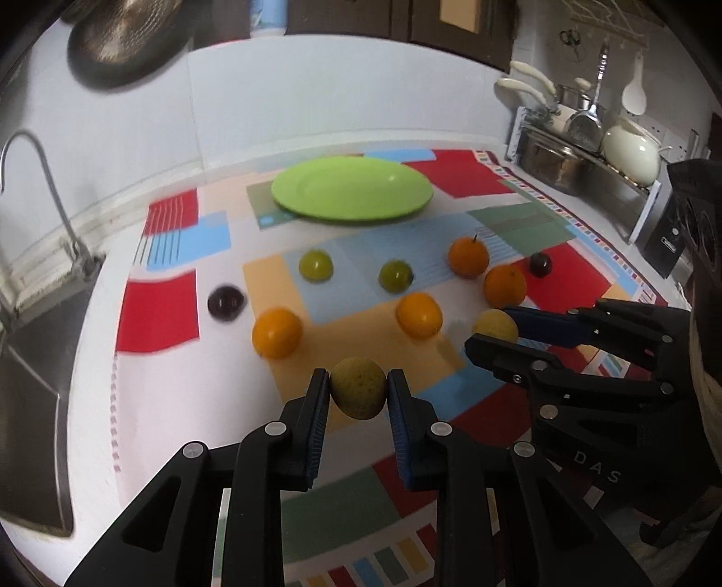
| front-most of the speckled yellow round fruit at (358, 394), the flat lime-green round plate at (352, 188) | speckled yellow round fruit |
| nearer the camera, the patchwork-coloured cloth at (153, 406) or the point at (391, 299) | patchwork-coloured cloth at (153, 406) |
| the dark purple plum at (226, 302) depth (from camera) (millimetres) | 194 |
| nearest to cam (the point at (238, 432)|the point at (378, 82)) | point at (238, 432) |
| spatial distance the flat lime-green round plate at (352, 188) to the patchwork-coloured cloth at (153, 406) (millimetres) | 348 |
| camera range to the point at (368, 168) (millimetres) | 406 |
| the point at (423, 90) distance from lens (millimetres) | 405 |
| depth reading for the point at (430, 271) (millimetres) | 256 |
